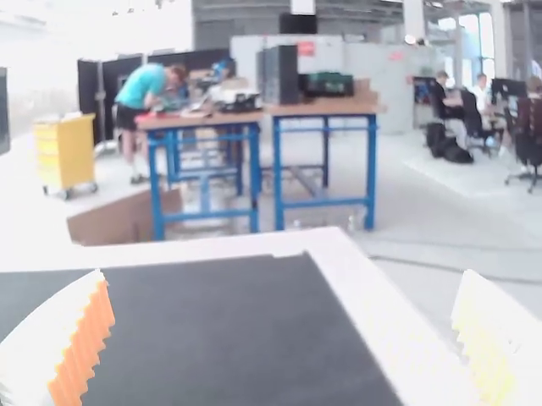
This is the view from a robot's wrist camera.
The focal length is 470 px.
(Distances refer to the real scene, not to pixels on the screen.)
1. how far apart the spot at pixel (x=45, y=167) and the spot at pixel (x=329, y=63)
approx 16.9 feet
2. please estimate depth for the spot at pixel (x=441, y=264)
Looks like 9.7 feet.
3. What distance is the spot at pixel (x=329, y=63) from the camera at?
Roughly 25.3 feet from the viewpoint.
